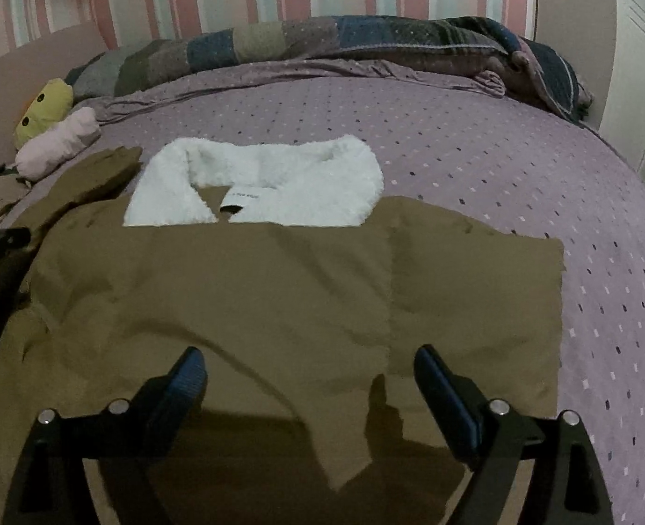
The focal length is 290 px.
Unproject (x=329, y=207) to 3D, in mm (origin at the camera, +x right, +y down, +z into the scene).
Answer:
(6, -42, 220)

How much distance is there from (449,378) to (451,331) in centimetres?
6.3

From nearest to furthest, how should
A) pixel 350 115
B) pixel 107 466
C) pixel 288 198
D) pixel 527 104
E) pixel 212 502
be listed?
pixel 107 466
pixel 212 502
pixel 288 198
pixel 350 115
pixel 527 104

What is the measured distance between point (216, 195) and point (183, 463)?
0.804 ft

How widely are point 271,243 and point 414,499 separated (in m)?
0.163

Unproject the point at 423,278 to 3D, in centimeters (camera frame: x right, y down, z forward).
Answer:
(6.0, 0.9, 16.3)

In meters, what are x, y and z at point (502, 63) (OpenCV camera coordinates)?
(0.587, -0.634, 0.625)

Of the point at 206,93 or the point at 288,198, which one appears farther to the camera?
the point at 206,93

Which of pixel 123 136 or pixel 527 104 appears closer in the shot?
pixel 123 136

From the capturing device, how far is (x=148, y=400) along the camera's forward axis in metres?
0.067

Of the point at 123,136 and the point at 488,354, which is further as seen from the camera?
the point at 123,136

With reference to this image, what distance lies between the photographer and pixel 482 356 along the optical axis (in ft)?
0.431

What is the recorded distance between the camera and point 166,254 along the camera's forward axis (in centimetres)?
17.4

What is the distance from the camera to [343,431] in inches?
4.58

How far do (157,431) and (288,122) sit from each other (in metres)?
0.513

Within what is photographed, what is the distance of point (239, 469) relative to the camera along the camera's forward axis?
0.335ft

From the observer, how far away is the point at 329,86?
0.635m

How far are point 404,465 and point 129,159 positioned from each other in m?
0.507

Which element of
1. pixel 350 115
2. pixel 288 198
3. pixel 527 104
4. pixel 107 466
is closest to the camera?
pixel 107 466

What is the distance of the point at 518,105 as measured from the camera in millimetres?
652

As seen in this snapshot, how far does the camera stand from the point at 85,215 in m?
0.262

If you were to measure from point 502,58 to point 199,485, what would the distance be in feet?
3.653

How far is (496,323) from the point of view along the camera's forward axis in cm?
13.9
